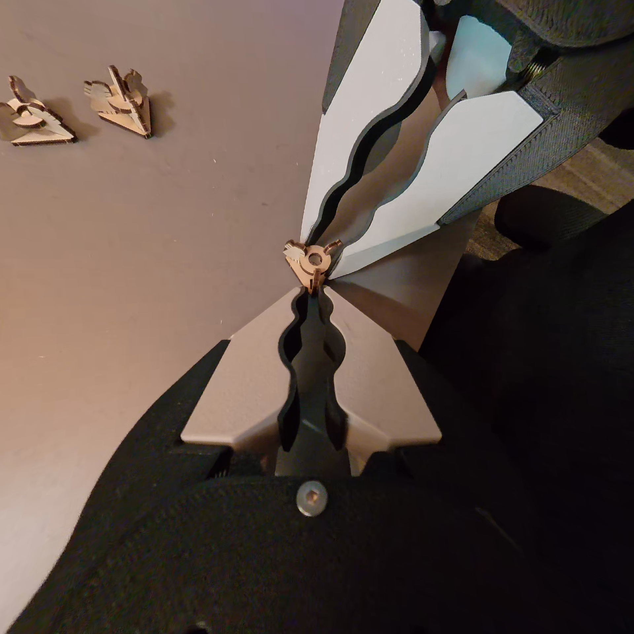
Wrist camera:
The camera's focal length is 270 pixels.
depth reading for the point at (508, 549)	0.044 meters
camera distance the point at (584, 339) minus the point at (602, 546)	0.025 meters
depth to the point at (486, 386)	0.144 meters
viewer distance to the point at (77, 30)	0.163 meters
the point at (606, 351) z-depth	0.112 meters
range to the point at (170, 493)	0.054 meters
